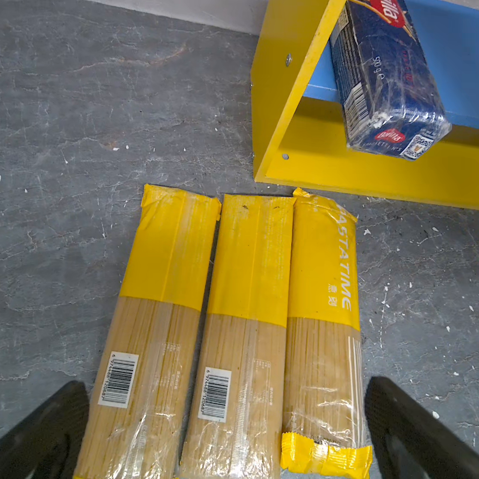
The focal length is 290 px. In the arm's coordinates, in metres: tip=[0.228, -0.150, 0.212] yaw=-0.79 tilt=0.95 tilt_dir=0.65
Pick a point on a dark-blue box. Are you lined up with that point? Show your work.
Dark-blue box: pixel (393, 105)
Going straight down, the gripper lands at: (187, 397)
Gap right in the image ~ 0.125 m
Gap up in the image ~ 0.175 m
Image right, in the arm's axes = (cos(yaw), sin(yaw)) = (cos(-0.79), sin(-0.79)) = (0.704, -0.710)
Image up, in the arm's axes = (-sin(yaw), cos(yaw)) = (0.710, 0.704)
Move = gap right * image right + gap up * image up = 0.125 * (0.704, -0.710) + 0.175 * (0.710, 0.704) = (0.212, 0.034) m
Target = tip + move = (0.228, -0.150) + (0.212, 0.034) = (0.440, -0.116) m
Length of the move = sqrt(0.212**2 + 0.034**2) = 0.215 m
Lined up (within 0.02 m)? 0.215 >= 0.02, so no
